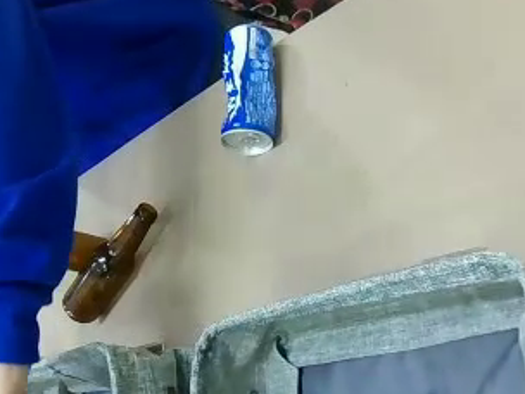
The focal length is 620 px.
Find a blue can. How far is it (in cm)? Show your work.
Position in the image: (249, 130)
Edges: (227, 89), (275, 89)
Span in the image = 275 − 227 = 48 px
Real span ≈ 4.8 cm
Depth = focal length × real span ÷ span in the image = 620 × 4.8 ÷ 48 = 62.0 cm
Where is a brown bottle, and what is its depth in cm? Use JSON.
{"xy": [92, 294], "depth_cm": 78.8}
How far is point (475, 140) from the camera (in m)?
0.421
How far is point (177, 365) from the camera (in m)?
0.626
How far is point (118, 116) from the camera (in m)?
0.898
